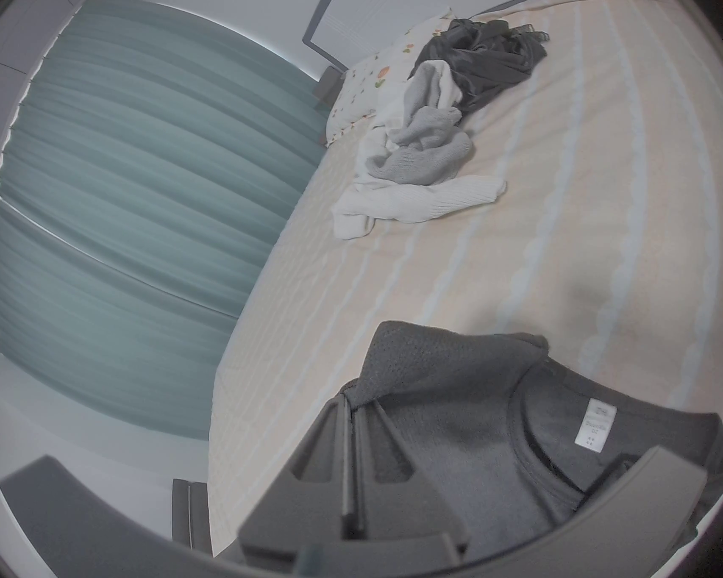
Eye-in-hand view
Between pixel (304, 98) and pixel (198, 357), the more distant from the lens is pixel (198, 357).
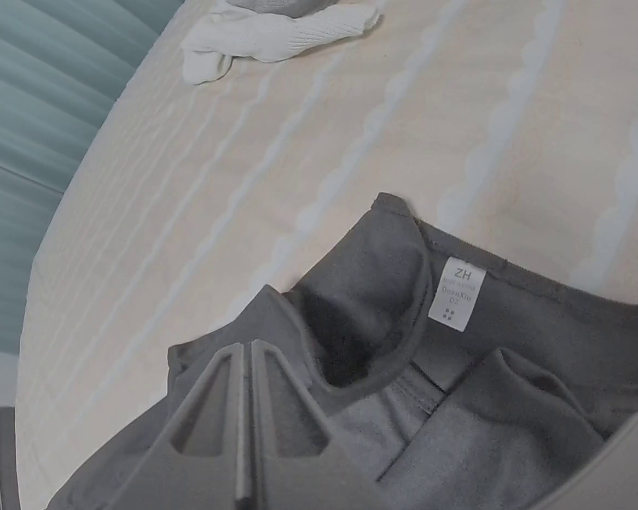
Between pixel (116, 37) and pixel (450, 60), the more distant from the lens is pixel (116, 37).
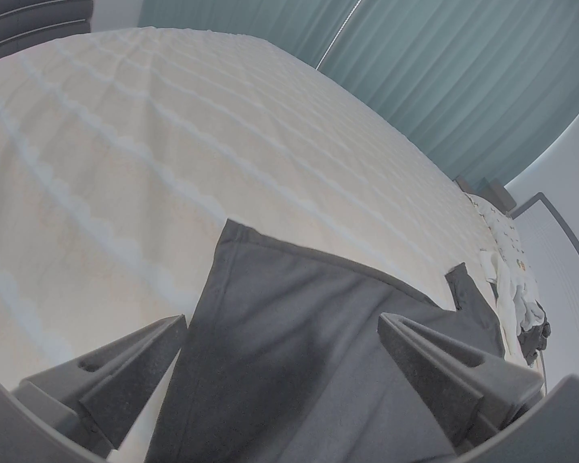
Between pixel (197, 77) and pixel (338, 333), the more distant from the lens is pixel (197, 77).
